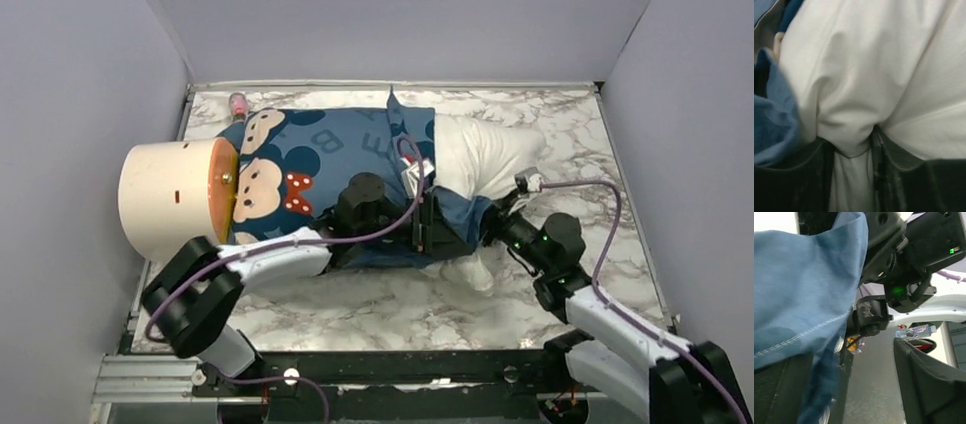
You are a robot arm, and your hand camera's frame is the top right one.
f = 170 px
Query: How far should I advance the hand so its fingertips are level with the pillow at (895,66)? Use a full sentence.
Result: Counting only the direction the gripper points, the pillow at (895,66) is ahead of the jaw tips by 0.7 centimeters.
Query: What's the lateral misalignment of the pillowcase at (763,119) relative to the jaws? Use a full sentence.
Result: The arm's lateral step to align the jaws with the pillowcase at (763,119) is 4.9 centimeters to the left.
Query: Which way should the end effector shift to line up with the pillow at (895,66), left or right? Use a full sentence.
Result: Aligning the TCP with the pillow at (895,66) requires a shift to the right.
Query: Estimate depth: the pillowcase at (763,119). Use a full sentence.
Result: From where the picture was taken, the pillowcase at (763,119) is about 9.8 centimeters away.
